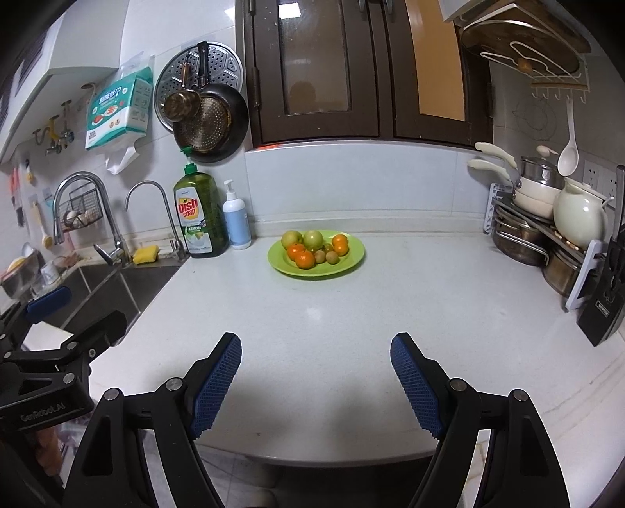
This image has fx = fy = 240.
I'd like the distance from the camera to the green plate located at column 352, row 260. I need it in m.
Estimated at 0.514 meters.
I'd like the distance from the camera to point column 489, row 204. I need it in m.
Estimated at 0.572 meters.
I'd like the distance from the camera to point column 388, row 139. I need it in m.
Estimated at 0.603 meters.
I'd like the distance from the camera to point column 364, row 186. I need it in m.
Estimated at 0.620 meters.
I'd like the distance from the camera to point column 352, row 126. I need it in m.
Estimated at 0.591 meters.
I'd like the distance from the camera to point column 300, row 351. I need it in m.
Estimated at 0.333 meters.
